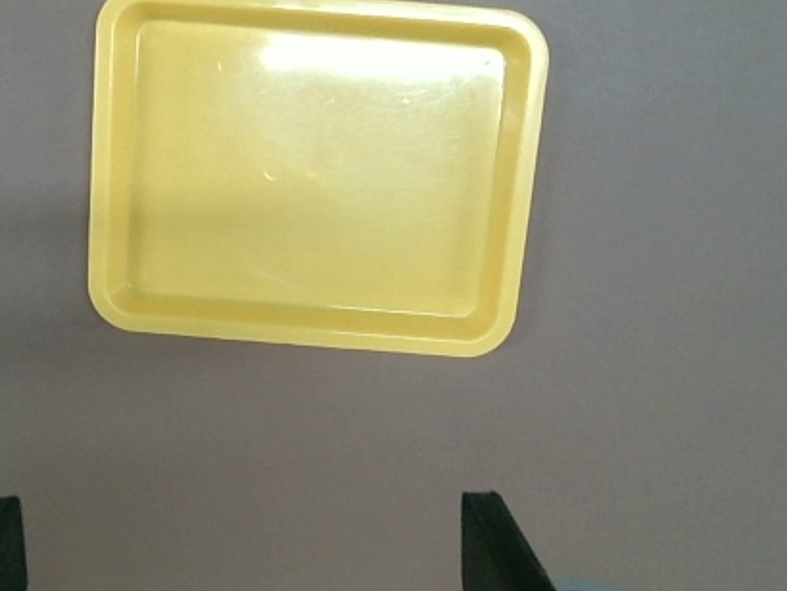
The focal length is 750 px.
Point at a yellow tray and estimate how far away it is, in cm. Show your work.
Location: (315, 162)
Edge pixels: (95, 152), (530, 187)
Span in pixels = sqrt((530 - 95)^2 + (187 - 152)^2) = 436 px
Real span ≈ 33.0 cm
Depth = focal length * real span / span in pixels = 750 * 33.0 / 436 = 56.8 cm
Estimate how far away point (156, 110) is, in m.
0.582
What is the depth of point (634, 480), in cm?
62.5
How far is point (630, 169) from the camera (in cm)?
58.1
